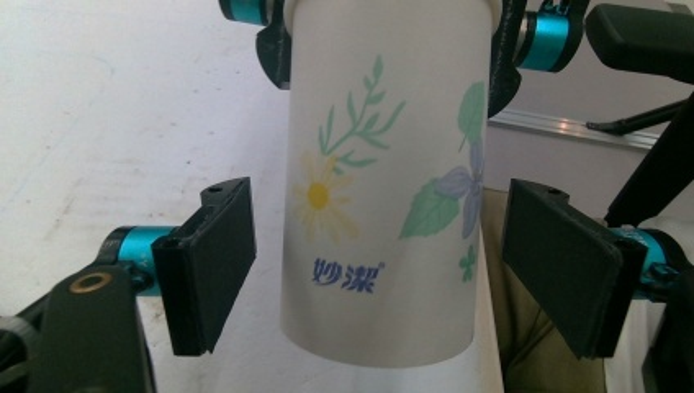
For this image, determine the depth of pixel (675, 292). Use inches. 2.7in
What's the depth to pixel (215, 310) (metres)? 0.082m
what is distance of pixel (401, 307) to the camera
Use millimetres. 93mm
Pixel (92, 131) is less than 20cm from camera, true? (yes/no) no
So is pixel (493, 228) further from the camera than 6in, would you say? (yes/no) yes
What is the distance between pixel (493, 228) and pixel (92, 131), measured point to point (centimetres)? 34.3cm
